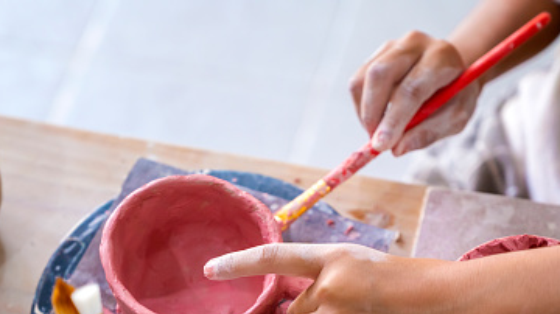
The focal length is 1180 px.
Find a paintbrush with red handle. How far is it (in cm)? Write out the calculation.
Pixel: (419, 115)
Opposite edges: (279, 221), (549, 16)
Apparent size = √((549 - 279)² + (221 - 16)²) = 339 px
True size ≈ 20.4 cm
Distance = focal length × true size / apparent size = 1180 × 20.4 / 339 = 71.0 cm
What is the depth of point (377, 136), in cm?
71.5
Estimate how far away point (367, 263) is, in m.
0.606
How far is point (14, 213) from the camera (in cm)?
76.0
